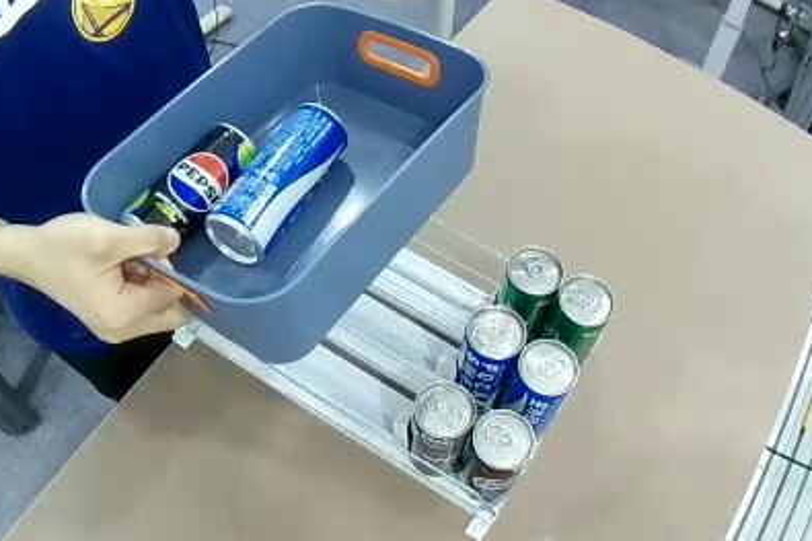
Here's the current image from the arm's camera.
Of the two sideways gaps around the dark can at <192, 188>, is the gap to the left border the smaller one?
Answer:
yes
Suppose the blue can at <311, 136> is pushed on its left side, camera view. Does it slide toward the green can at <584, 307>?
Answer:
yes
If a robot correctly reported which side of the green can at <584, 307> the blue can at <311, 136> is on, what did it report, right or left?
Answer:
left
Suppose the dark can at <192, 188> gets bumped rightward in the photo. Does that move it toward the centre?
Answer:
yes
